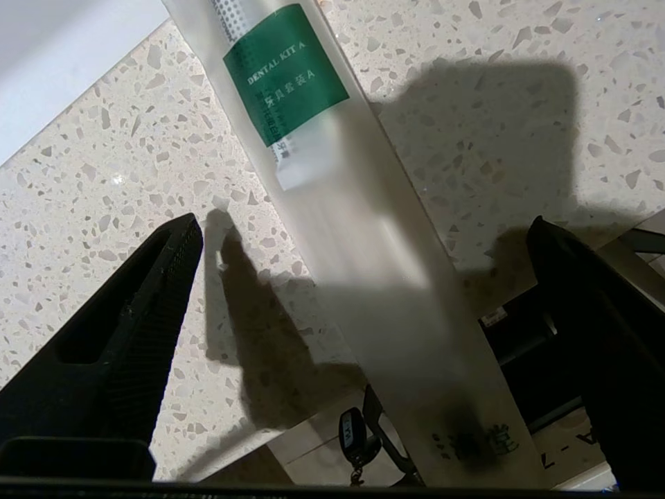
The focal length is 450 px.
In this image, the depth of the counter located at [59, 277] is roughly 15.2 cm.
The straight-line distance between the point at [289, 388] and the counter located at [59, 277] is 8.8 cm.
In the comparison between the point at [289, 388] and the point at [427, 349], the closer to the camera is the point at [427, 349].
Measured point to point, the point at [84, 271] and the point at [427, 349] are 11.5 cm apart.
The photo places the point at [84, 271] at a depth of 15.1 cm.
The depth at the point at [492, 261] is 13.2 cm.
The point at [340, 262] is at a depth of 12.6 cm.
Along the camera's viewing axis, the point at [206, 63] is 13.3 cm out.
